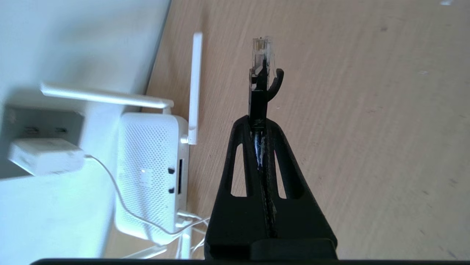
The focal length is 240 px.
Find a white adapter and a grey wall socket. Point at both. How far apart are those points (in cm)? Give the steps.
White adapter: pixel (44, 159), depth ≈ 28.2 cm
Grey wall socket: pixel (40, 119), depth ≈ 29.0 cm
Offset in the image plane ≈ 4.9 cm
Depth offset = 29.0 - 28.2 = 0.8 cm
Straight-line distance = √(offset in the image plane² + depth offset²) = √(4.9² + 0.8²) = 5.0 cm
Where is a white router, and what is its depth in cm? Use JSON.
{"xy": [152, 173], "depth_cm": 37.5}
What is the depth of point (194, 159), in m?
0.386
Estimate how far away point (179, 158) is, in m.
0.365
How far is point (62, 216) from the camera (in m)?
0.363
